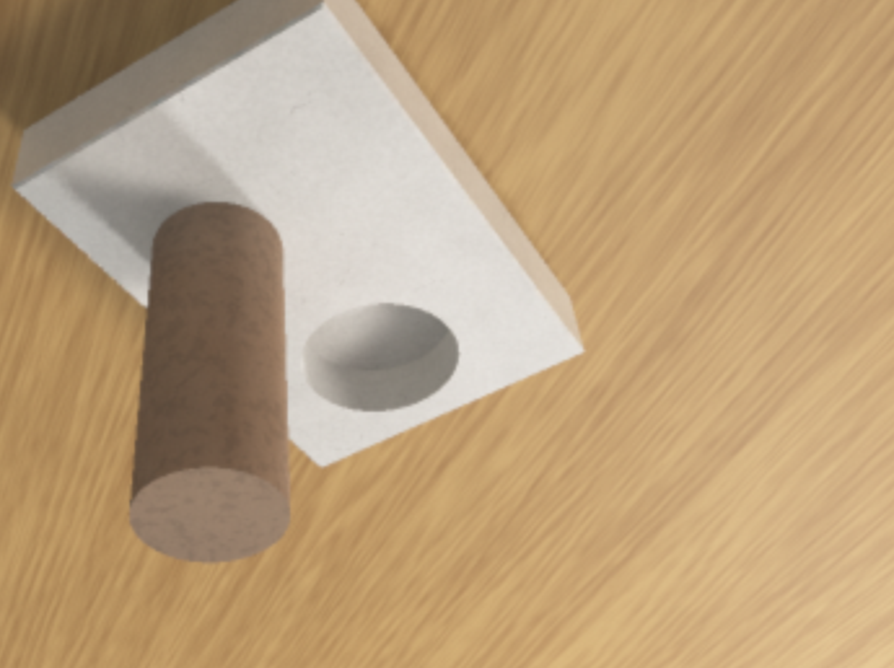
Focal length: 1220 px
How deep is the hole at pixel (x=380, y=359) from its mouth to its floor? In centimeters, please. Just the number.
1.0
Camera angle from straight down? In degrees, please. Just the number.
47
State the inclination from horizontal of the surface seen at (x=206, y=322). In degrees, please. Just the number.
90
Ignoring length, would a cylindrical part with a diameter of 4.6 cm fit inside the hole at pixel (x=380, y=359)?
No
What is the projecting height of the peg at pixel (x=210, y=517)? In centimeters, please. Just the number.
4.8
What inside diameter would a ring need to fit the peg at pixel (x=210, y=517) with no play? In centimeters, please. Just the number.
2.0
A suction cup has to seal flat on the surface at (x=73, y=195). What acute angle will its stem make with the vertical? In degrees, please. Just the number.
0
